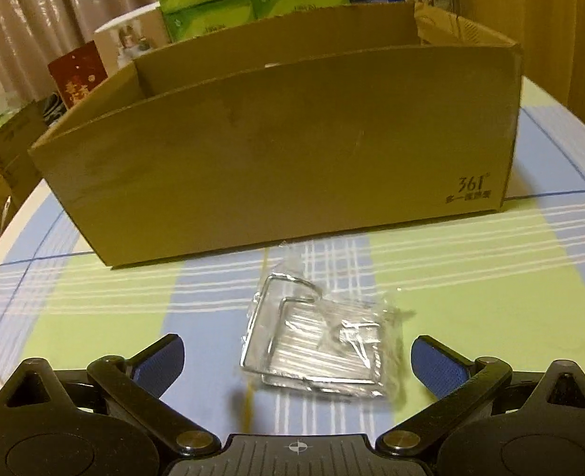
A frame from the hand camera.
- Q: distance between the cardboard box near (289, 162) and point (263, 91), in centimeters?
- 4.9 cm
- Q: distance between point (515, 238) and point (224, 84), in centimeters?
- 21.5 cm
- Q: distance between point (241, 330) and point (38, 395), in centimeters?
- 15.0 cm
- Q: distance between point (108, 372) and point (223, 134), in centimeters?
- 15.1 cm
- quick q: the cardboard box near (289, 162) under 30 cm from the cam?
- yes
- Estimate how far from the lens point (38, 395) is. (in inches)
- 2.6 in
